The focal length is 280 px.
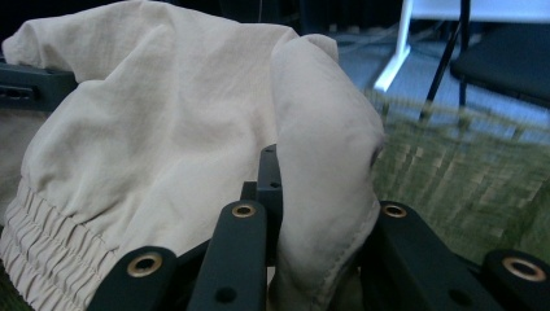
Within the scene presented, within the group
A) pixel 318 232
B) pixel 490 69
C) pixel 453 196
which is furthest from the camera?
pixel 490 69

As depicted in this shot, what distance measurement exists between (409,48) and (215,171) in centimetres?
183.8

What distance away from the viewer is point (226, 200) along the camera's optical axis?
0.13 meters

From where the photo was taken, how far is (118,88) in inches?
6.04

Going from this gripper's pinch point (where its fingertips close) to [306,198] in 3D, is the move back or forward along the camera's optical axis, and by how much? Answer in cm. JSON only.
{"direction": "back", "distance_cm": 4.8}

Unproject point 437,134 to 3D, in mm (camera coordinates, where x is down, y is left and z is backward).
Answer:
(-14, -109, -188)

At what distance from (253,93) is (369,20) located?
6.695 feet

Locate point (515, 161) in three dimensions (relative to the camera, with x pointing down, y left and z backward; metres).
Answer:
(0.004, -0.147, -0.171)

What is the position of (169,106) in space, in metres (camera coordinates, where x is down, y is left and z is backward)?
(-0.028, 0.060, -0.161)

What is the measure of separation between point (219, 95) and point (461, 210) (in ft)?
0.65

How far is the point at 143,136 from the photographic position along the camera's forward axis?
0.16 meters

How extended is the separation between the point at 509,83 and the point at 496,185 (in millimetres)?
650

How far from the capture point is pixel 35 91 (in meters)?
0.14

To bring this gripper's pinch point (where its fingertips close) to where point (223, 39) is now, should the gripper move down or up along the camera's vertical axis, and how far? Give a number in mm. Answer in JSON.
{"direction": "up", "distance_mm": 72}

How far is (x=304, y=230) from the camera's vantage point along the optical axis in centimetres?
6.6

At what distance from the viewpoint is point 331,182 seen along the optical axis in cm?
6.2

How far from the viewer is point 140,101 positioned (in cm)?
15.8

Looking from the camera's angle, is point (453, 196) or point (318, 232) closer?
point (318, 232)

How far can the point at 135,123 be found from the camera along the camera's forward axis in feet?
0.52

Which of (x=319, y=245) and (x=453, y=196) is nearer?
(x=319, y=245)

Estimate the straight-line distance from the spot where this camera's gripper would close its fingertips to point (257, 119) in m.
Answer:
0.06

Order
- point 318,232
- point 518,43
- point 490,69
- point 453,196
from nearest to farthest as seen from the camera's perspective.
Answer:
1. point 318,232
2. point 453,196
3. point 490,69
4. point 518,43

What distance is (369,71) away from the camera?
1612mm

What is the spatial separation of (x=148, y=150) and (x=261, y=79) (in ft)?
0.25

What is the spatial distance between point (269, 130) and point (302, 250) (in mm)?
99

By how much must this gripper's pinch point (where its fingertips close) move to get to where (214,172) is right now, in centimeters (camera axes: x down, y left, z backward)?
(0.2, 3.8, -2.3)

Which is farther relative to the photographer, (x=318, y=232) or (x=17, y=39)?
(x=17, y=39)
